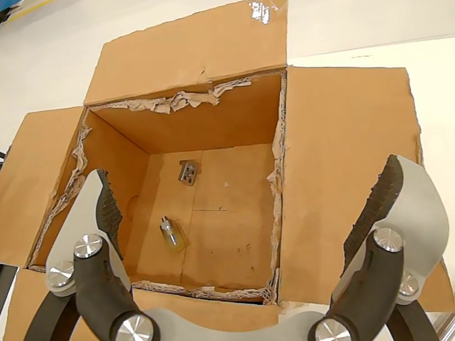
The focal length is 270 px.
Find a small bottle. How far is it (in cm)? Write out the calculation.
Pixel: (172, 237)
Opposite edges: (164, 216), (181, 251)
Span in the image = √((181 − 164)² + (251 − 216)²) = 39 px
True span ≈ 5.9 cm
Depth = focal length × true span ÷ span in the image = 270 × 5.9 ÷ 39 = 40.8 cm
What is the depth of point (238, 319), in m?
0.215
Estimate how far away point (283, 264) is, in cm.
21.2
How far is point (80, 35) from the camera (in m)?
2.354
